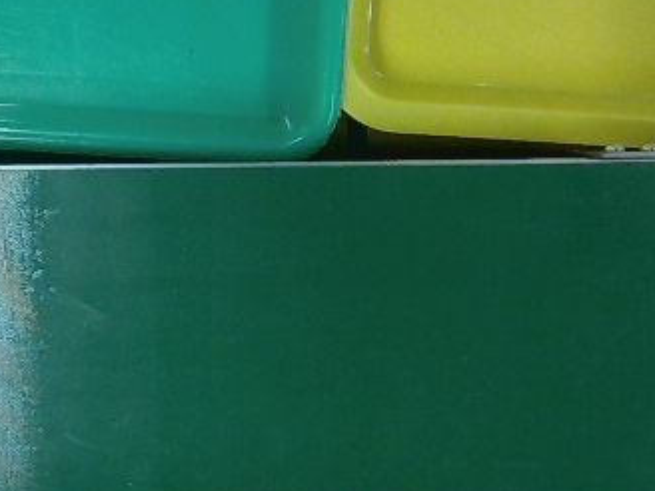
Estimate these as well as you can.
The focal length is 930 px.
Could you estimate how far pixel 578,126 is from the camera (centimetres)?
42.2 centimeters
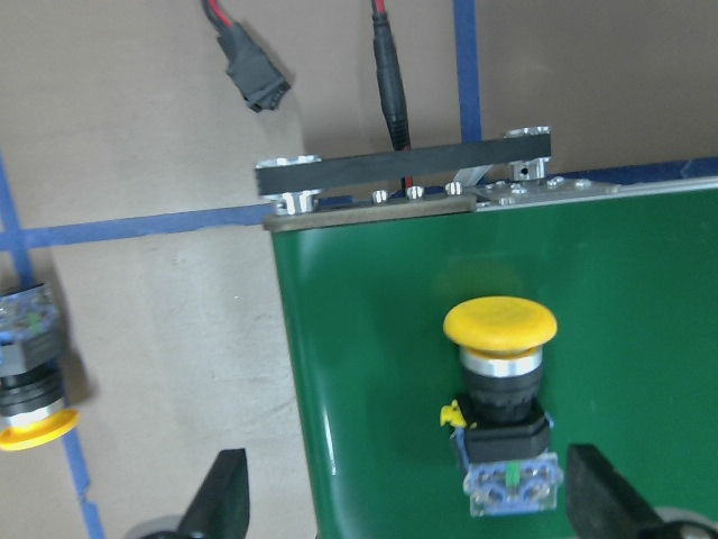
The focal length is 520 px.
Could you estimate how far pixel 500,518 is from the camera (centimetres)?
23.7 centimeters
